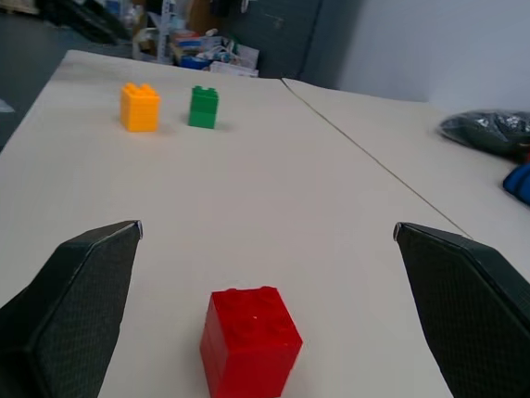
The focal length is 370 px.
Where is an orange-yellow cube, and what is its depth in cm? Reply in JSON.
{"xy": [141, 101], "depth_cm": 35.5}
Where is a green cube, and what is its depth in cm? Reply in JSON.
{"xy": [205, 98], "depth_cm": 40.4}
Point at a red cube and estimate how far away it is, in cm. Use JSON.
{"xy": [249, 347], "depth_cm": 13.3}
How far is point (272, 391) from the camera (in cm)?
15.1
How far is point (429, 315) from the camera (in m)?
0.083
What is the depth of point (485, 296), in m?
0.065
